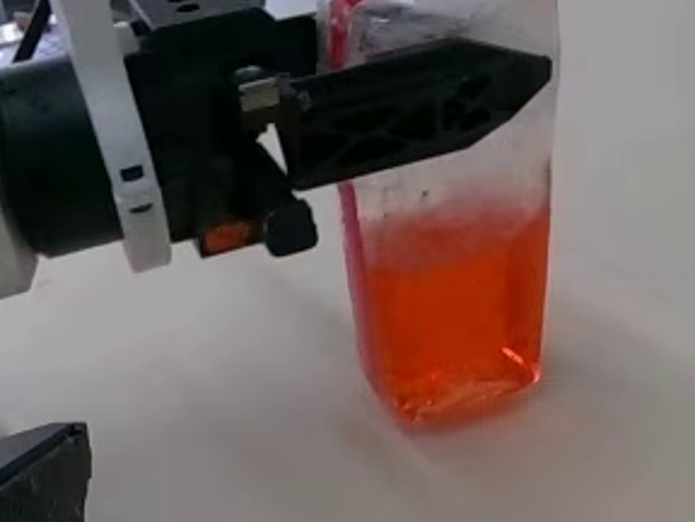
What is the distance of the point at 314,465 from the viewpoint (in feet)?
0.991

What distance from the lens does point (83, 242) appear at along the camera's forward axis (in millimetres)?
248

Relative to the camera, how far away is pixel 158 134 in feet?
0.770

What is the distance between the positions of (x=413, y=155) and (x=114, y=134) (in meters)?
0.074

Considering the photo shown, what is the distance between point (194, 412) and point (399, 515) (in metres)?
0.090

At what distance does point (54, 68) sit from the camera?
9.19 inches

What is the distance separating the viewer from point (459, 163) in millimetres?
253

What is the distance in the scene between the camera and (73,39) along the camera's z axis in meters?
0.215

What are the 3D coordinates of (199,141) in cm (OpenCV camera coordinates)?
(-3.7, -2.9, 24.0)

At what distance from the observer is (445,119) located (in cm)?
24.2

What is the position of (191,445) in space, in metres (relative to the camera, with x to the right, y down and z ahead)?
(-0.053, 0.063, 0.316)

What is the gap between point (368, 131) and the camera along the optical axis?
23.6 cm

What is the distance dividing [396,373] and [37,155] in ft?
0.429

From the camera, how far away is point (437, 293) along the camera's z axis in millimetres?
282

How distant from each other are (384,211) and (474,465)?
0.089 m

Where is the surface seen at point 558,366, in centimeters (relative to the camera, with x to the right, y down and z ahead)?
(7.3, 3.7, 33.1)
